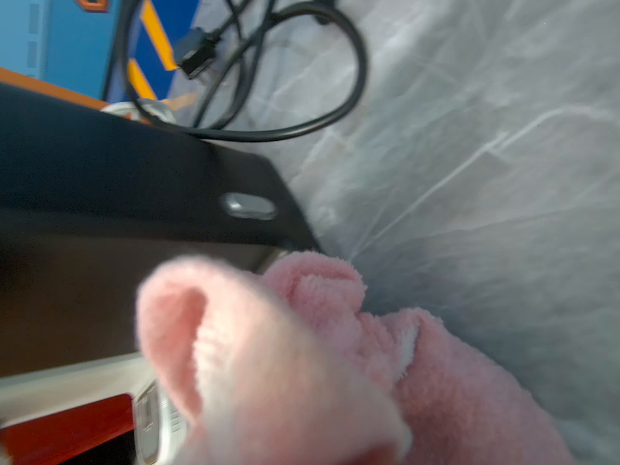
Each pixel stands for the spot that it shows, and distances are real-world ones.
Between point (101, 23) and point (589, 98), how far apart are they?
1.726 ft

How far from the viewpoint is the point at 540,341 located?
0.308ft

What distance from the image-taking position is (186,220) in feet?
0.391

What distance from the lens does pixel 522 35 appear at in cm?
10.2

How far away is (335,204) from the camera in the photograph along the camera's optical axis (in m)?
0.165

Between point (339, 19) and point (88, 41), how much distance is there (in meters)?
0.415

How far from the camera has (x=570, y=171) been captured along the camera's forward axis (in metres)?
0.090

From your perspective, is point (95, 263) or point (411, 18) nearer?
point (95, 263)

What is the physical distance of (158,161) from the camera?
13.6 centimetres

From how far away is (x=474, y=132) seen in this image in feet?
0.367

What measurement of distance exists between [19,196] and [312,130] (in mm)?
133

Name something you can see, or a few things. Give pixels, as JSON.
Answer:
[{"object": "black cable", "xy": [272, 135]}]

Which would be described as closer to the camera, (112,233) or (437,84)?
(112,233)

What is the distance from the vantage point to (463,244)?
11.3 centimetres

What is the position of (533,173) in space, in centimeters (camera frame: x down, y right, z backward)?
(-2.1, 8.5, -9.7)

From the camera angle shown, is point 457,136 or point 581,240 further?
point 457,136

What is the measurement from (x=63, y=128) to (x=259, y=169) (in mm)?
104

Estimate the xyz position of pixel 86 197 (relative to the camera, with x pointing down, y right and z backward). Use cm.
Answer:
(-1.3, -8.6, -10.1)
